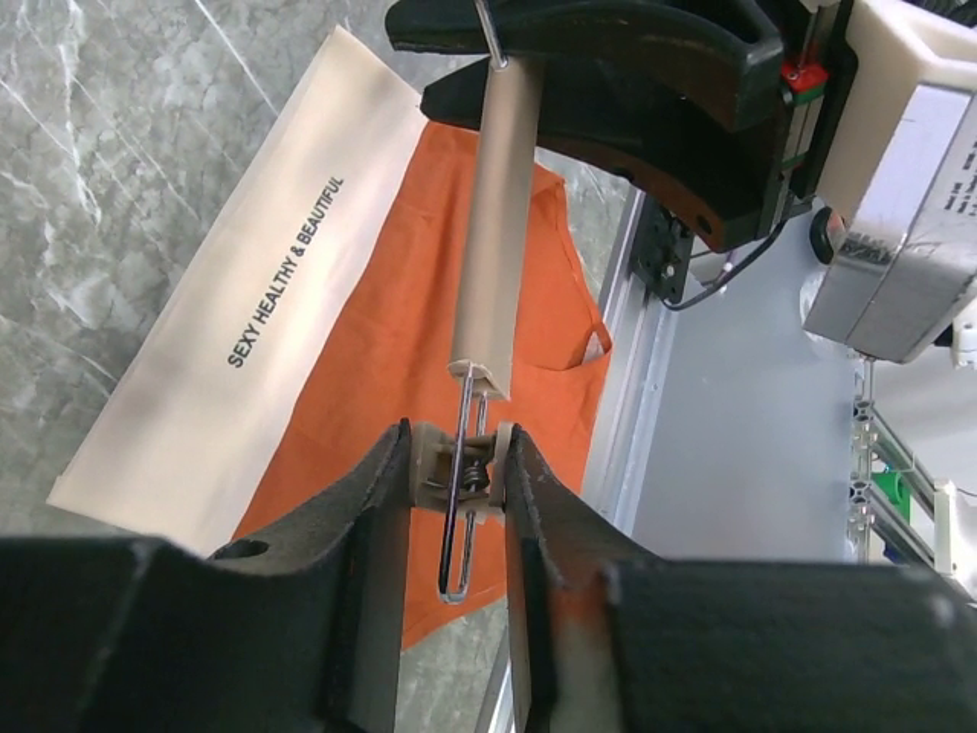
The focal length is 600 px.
| the orange cloth at pixel (377, 374) fingertip range (centimetres) | 19.7 |
